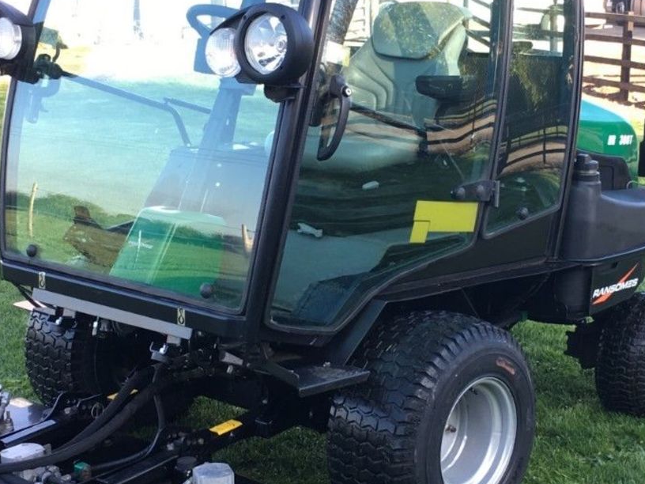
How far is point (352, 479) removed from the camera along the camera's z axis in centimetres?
337

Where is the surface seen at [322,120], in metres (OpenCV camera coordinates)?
(0.00, -0.33, 3.20)

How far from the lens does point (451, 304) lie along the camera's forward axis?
3930mm

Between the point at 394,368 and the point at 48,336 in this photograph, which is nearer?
the point at 394,368

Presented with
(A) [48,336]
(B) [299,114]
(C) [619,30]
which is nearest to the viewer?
(B) [299,114]

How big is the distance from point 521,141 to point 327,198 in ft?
2.76

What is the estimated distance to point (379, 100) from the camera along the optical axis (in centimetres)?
340

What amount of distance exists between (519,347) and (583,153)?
103 cm

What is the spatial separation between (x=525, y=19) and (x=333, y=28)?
0.89 metres

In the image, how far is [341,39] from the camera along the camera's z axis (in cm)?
322

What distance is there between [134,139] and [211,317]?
0.68 metres

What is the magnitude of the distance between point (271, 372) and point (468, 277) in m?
0.85

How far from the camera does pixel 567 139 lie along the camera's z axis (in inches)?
160

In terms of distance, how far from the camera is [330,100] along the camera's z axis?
320cm

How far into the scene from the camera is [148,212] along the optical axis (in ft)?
11.2

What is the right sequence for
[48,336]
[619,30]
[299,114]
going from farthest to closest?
[619,30]
[48,336]
[299,114]

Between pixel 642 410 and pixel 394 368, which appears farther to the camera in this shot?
pixel 642 410

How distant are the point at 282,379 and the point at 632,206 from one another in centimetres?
174

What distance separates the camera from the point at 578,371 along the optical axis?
207 inches

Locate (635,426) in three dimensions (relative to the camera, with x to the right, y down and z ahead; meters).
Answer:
(1.23, 0.73, 4.59)

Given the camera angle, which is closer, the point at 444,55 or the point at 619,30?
the point at 444,55

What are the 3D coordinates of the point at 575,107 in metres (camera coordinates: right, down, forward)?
(0.88, -0.47, 4.06)

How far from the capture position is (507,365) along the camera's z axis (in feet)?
11.9
